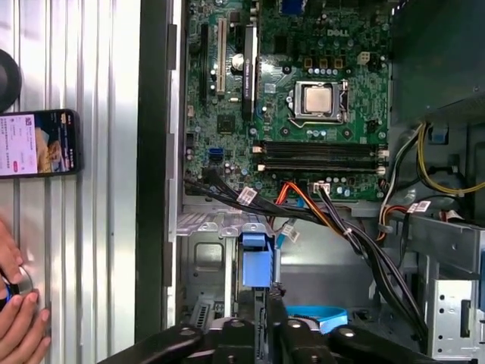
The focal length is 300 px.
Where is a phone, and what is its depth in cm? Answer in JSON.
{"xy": [39, 140], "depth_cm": 36.2}
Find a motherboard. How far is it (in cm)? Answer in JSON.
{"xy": [289, 76], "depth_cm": 36.0}
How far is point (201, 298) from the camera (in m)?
0.37
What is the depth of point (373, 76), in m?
0.36
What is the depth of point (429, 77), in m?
0.30
